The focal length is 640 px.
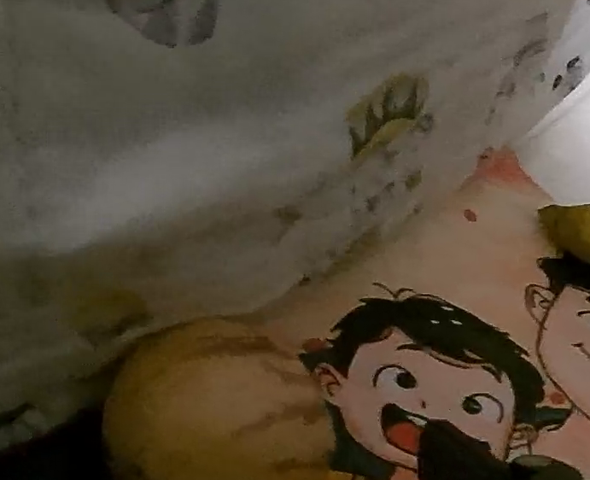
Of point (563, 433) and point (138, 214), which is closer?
point (138, 214)

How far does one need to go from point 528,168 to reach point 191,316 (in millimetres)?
262

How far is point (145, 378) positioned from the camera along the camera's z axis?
12.3cm

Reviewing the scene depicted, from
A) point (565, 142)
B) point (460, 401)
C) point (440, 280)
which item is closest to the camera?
point (460, 401)

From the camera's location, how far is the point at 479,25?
0.170 meters

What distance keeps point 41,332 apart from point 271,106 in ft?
0.191

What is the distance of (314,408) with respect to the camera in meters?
0.131

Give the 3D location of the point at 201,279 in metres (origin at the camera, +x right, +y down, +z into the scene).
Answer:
(-0.019, 0.008, 0.126)

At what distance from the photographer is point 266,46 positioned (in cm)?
10.8

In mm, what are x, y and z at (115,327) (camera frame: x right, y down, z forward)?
(-34, 17, 117)

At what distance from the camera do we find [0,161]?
8.0cm

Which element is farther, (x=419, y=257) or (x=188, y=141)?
(x=419, y=257)

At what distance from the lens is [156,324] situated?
126mm

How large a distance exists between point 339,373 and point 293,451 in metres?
0.072

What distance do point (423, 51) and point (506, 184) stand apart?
0.162 m

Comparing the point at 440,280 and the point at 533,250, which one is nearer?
the point at 440,280

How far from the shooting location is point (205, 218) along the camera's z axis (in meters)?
0.115

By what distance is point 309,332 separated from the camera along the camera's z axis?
205 millimetres

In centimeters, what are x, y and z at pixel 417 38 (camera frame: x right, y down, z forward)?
(3.0, -4.8, 14.4)

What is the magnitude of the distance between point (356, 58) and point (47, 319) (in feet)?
0.262

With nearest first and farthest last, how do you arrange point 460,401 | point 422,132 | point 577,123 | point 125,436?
point 125,436
point 422,132
point 460,401
point 577,123

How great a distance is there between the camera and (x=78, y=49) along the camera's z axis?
0.082 metres

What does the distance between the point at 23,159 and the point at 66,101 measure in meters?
0.010
